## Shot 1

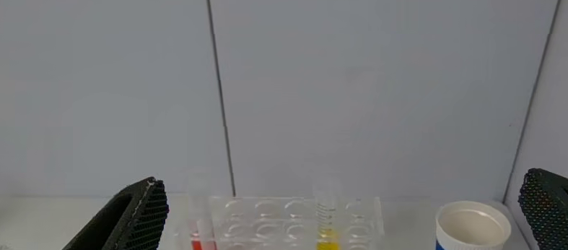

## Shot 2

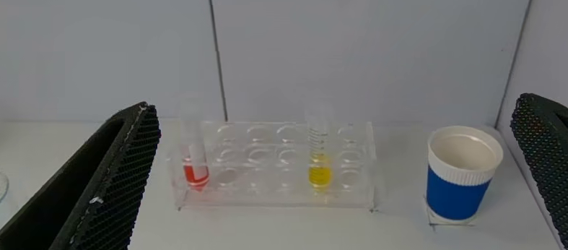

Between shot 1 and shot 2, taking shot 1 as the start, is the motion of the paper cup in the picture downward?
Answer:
no
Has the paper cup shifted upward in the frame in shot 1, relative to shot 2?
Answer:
no
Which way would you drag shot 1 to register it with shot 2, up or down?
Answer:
up
